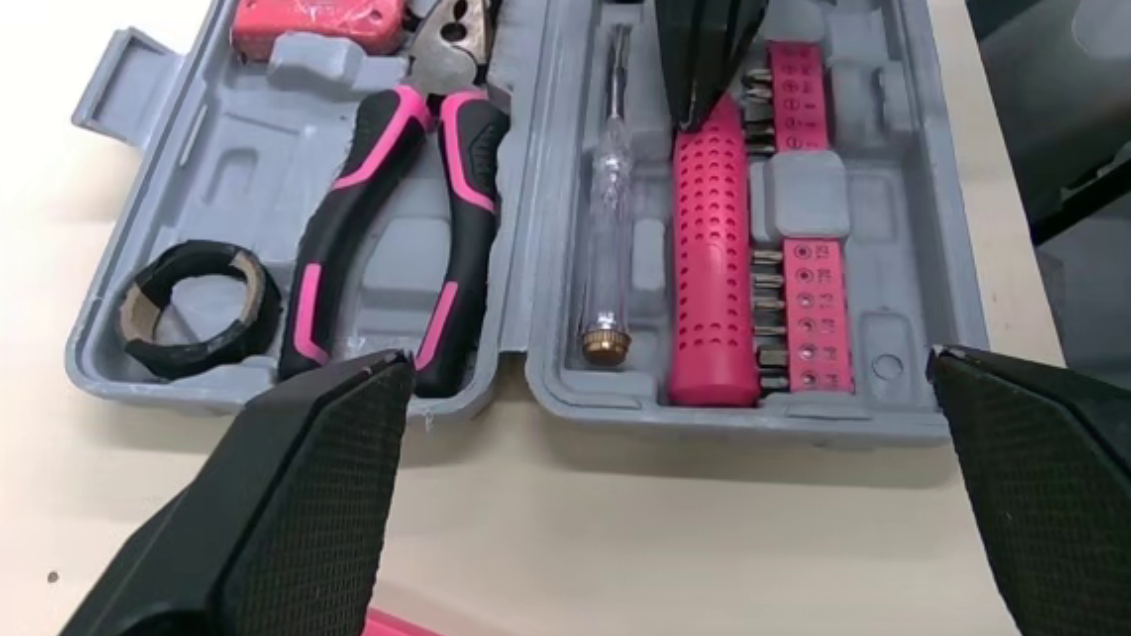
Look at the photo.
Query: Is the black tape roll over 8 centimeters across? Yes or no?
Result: No
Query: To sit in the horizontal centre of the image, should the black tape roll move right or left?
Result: Right
